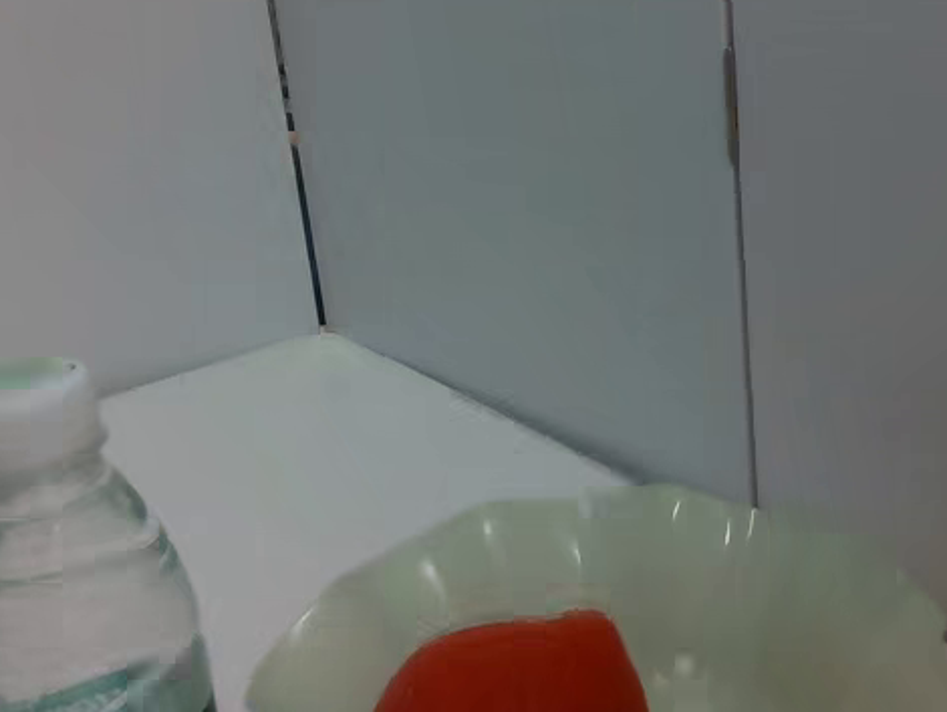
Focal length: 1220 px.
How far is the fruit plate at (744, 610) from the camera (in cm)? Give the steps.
Actual size ≈ 20.3 cm
Edges: (319, 599), (929, 599)
Size in the image = 929 − 319 = 610 px
Depth = focal length × actual size ÷ size in the image = 1220 × 20.3 ÷ 610 = 40.6 cm
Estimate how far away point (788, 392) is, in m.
0.509
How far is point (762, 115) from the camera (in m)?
0.480
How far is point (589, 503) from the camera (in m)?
0.474
